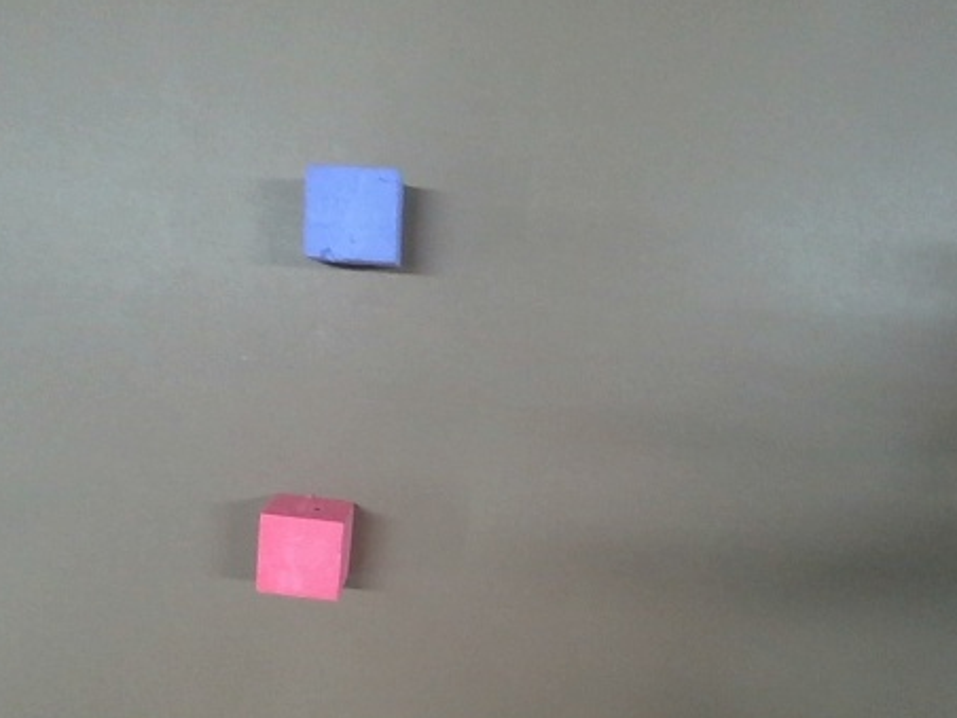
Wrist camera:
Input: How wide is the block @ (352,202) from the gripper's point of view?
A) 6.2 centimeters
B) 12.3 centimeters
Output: A
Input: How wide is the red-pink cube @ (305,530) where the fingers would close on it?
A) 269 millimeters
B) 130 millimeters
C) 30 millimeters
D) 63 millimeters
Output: D
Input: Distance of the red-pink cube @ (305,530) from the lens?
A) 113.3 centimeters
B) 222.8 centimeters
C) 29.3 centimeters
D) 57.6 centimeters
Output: D
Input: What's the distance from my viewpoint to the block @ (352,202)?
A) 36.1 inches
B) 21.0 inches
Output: B
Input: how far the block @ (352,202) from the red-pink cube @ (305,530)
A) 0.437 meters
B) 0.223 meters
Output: B
